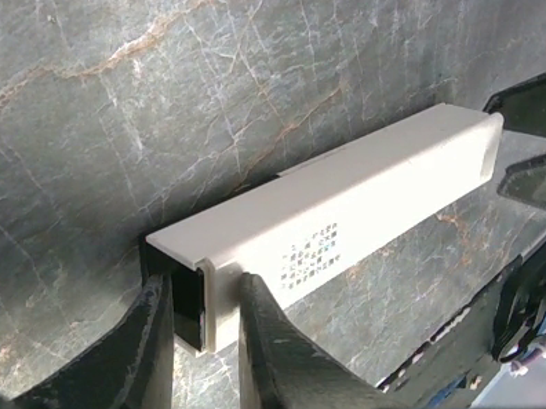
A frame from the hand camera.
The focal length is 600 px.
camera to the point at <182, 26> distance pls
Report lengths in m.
0.138 m.

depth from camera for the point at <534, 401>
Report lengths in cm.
67.8 cm.

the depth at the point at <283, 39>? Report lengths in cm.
16.6 cm.

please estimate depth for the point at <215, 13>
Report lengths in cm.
14.4 cm.

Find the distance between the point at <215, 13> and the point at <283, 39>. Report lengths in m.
0.028 m.

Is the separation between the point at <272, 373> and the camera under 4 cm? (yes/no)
No.

